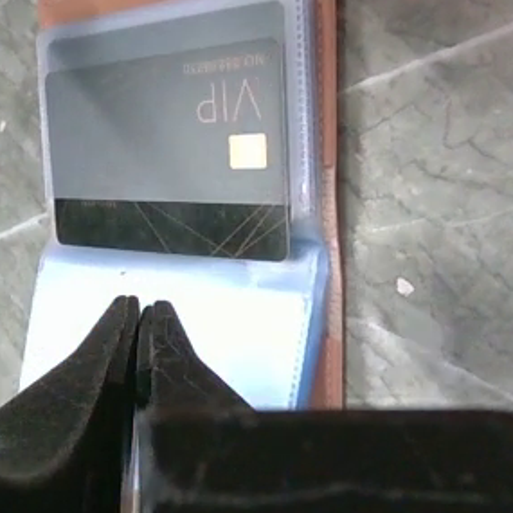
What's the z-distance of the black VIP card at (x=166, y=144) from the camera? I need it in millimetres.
approximately 192 millimetres

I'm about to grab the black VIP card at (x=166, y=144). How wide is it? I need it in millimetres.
approximately 53 millimetres

